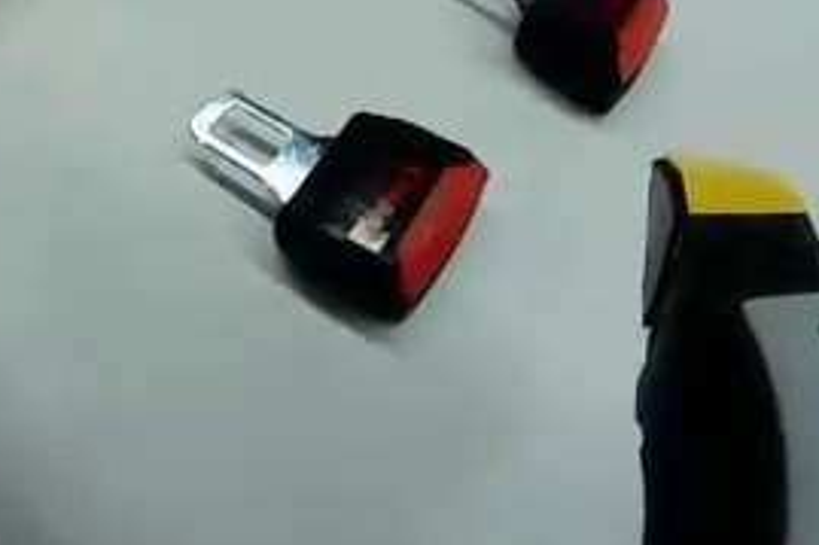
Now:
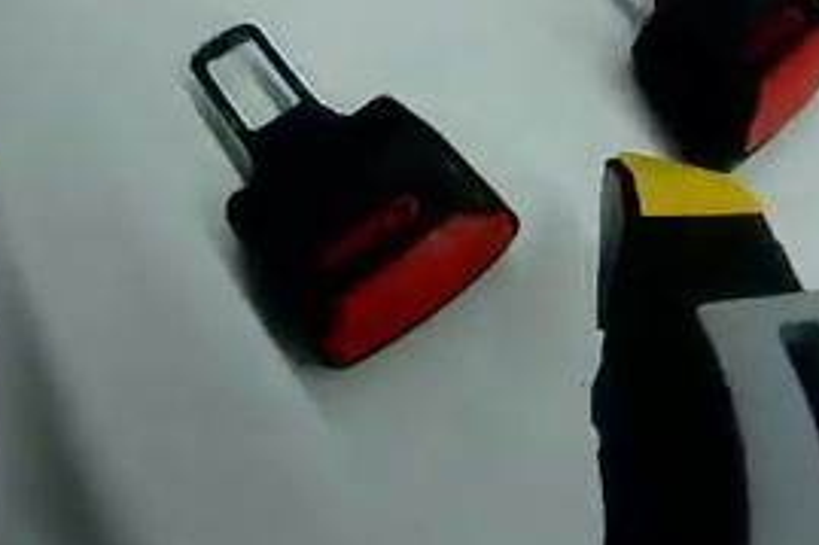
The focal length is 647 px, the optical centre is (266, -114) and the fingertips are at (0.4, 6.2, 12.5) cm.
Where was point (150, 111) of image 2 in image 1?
[164, 184]
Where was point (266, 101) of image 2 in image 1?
[263, 146]
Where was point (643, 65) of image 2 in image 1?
[522, 49]
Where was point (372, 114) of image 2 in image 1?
[355, 126]
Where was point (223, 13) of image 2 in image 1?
[203, 92]
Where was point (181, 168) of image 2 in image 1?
[209, 218]
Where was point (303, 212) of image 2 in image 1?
[332, 205]
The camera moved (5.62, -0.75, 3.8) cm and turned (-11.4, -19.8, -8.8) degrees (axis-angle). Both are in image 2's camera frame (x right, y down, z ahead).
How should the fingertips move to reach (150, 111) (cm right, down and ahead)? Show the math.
Match in image 1: (164, 184)
Lens distortion: noticeable, but triangulation still works here
With the camera's turn undone = (164, 184) rotated by (11.4, 19.8, 8.8) degrees = (357, 37)
Parallax in x = 357 − 150 = 207 px
Pixels from centre = 357 − 266 = 91 px
Depth = (focal length × move right − pixels from centre × move ahead) / parallax = (647 × 5.62 − 91 × 3.8) / 207 = (3636.14 − 345.8) / 207 = 3290.34 / 207 = 15.9 cm
Right of the camera ≈ -3.0 cm
Down from the camera ≈ 5.8 cm
Offset = (right, down, depth) − fingertips = (-3.0, 5.8, 15.9) − (0.4, 6.2, 12.5) = (-3.4, -0.4, 3.4) cm
Between the fingers? no
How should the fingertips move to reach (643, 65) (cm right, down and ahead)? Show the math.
Match in image 1: (522, 49)
Lens distortion: too large to triangulate
Depth ≈ 14.1 cm
Right of the camera ≈ 9.7 cm
Down from the camera ≈ 4.6 cm
Offset = (right, down, depth) − fingertips = (9.7, 4.6, 14.1) − (0.4, 6.2, 12.5) = (9.3, -1.6, 1.6) cm
Between the fingers? no
